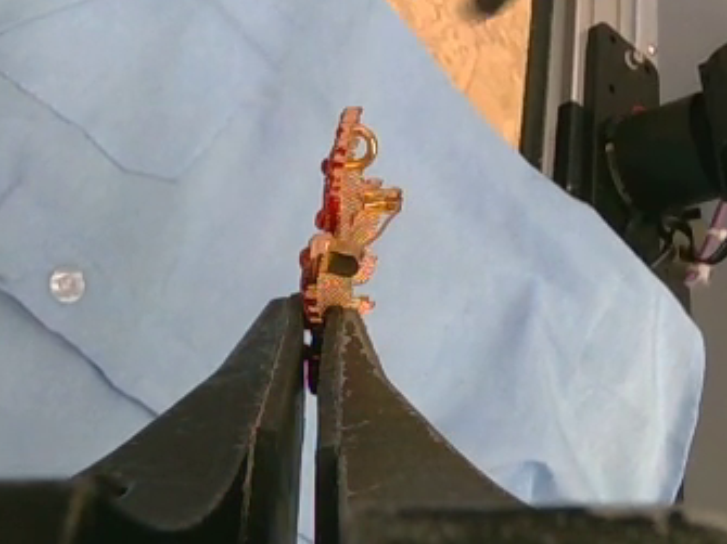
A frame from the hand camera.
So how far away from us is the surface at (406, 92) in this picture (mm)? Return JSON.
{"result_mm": 412}
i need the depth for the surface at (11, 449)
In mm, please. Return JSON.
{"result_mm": 256}
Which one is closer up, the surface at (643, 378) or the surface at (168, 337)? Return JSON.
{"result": "surface at (168, 337)"}
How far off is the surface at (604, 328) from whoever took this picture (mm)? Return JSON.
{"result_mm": 445}
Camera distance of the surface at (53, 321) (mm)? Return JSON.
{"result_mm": 269}
